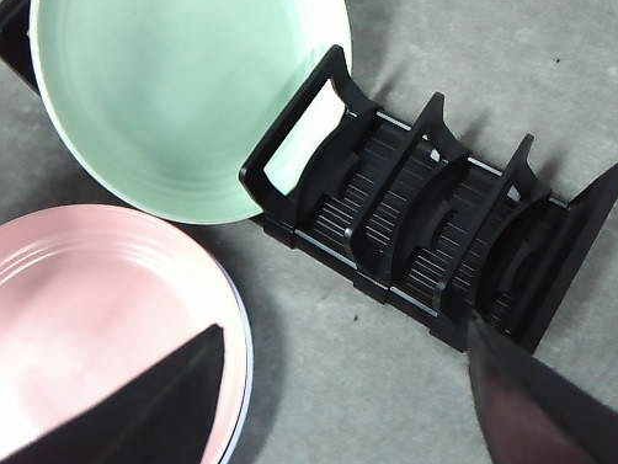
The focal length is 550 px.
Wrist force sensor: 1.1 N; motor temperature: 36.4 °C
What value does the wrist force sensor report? The wrist force sensor reports 1.1 N.
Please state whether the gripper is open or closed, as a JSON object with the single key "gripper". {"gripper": "open"}
What's the camera-distance offset of the spot at (41,118) beyond the green plate at (180,54)? 0.109 m farther.
What depth would a depth sensor at the camera report for the spot at (296,377)? It's 0.348 m away.
Which lies at a shorter distance from the camera: the spot at (552,112) or the spot at (131,11)? The spot at (131,11) is closer.
Where along the depth axis is the spot at (73,15), counting from the camera? It's roughly 0.285 m from the lens.
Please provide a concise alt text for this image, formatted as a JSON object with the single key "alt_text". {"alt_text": "Overhead view of a black slotted rack beside pastel green and pink plates on a grey surface, with dark gripper fingers in the foreground."}
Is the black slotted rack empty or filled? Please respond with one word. Empty
